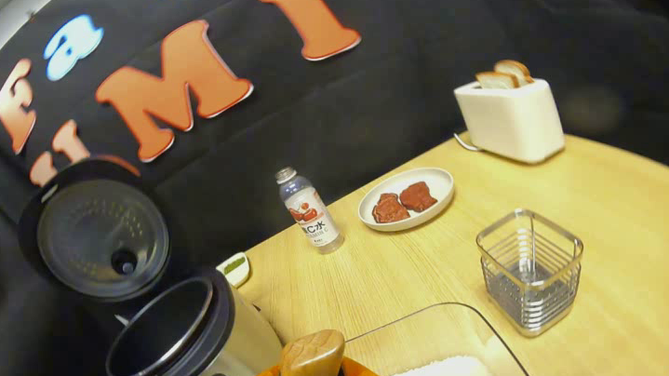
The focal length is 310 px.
How far is the light wooden spoon at (314, 364) away from the spot at (289, 75)?
Roughly 688 mm.
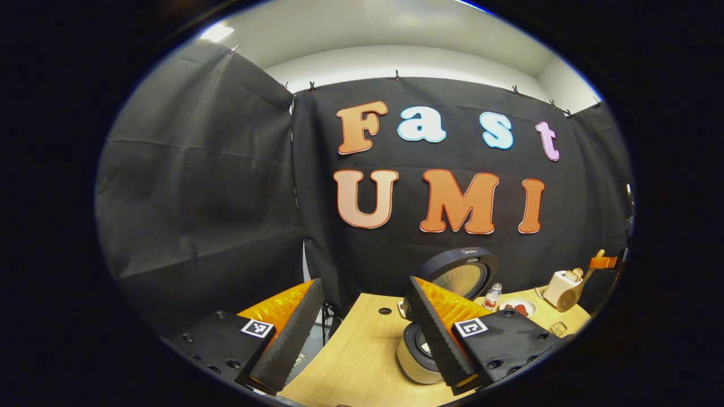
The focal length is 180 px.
How far is the small bottle at (494, 295) away from the spot at (388, 167)?
Roughly 808 mm.
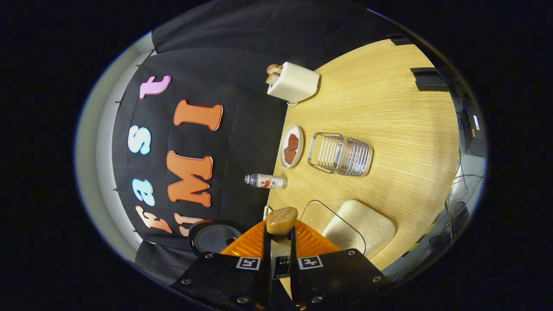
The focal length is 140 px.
How far is the wooden spoon at (281, 220) away from the rice tray at (358, 225)?
Roughly 193 mm.
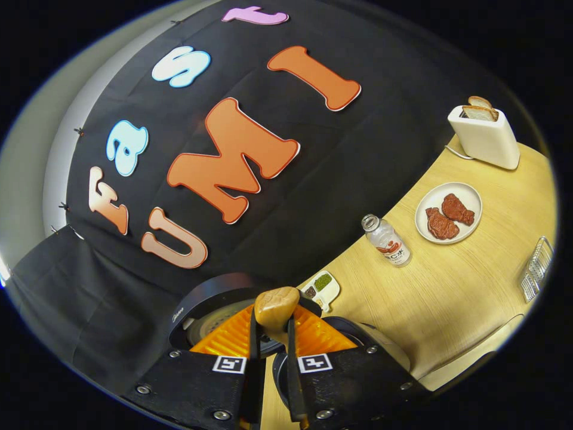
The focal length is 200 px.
How far is the small bottle at (388, 242) away from the open cooker at (363, 337)?
Roughly 233 mm.
